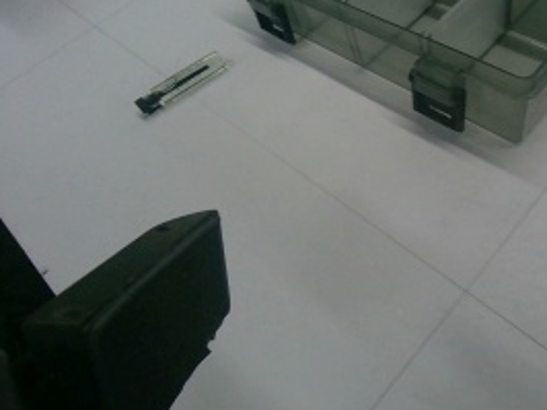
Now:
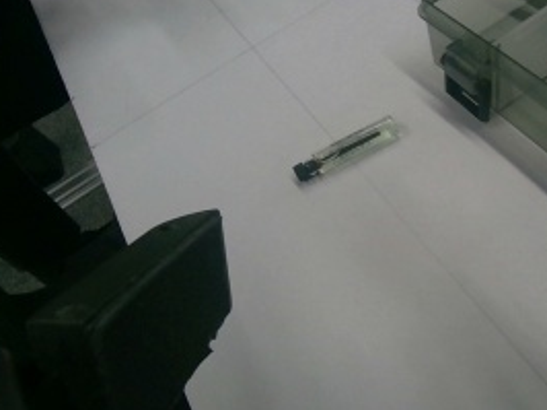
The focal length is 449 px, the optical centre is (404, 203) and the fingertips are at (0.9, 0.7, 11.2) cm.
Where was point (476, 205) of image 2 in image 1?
[290, 103]
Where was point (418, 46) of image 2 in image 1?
[239, 1]
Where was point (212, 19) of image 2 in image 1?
[54, 10]
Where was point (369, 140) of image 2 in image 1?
[201, 72]
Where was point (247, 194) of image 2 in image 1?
[98, 134]
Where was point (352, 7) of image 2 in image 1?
out of view
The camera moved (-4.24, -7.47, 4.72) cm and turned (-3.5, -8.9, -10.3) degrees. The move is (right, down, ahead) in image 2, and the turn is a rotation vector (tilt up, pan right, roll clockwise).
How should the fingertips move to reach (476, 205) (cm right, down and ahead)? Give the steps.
Same point in image 1: (290, 103)
Lens distortion: small
Corrected for the turn = (290, 103) rotated by (3.5, 8.9, 10.3) degrees = (382, 64)
Disparity in y = 64 - 205 = -141 px
Pixels from centre = 64 - 203 = -139 px
Depth = (focal length * move down - pixels from centre * move ahead) / disparity = (449 * (-7.47) - (-139) * 4.72) / (-141) = (-3354.03 - (-656.08)) / (-141) = -2697.95 / (-141) = 19.1 cm
Right of the camera = (x - centre x) * depth / focal length = (476 - 404) * 19.1 / 449 = 3.1 cm
Down from the camera = (y - centre y) * depth / focal length = (205 - 203) * 19.1 / 449 = 0.1 cm
From the fingertips = (right, down, depth) - fingertips = (3.1, 0.1, 19.1) - (0.9, 0.7, 11.2) = (2.2, -0.6, 7.9) cm
Between the fingers? no
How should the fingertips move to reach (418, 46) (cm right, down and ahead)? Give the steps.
Same point in image 1: (239, 1)
Lens distortion: small
Corrected for the turn = (239, 1) rotated by (3.5, 8.9, 10.3) degrees = (351, -45)
Disparity in y = -45 - 46 = -91 px
Pixels from centre = -45 - 203 = -248 px
Depth = (focal length * move down - pixels from centre * move ahead) / disparity = (449 * (-7.47) - (-248) * 4.72) / (-91) = (-3354.03 - (-1170.56)) / (-91) = -2183.47 / (-91) = 24.0 cm
Right of the camera = (x - centre x) * depth / focal length = (418 - 404) * 24.0 / 449 = 0.7 cm
Down from the camera = (y - centre y) * depth / focal length = (46 - 203) * 24.0 / 449 = -8.4 cm
From the fingertips = (right, down, depth) - fingertips = (0.7, -8.4, 24.0) - (0.9, 0.7, 11.2) = (-0.2, -9.1, 12.8) cm
Between the fingers? no
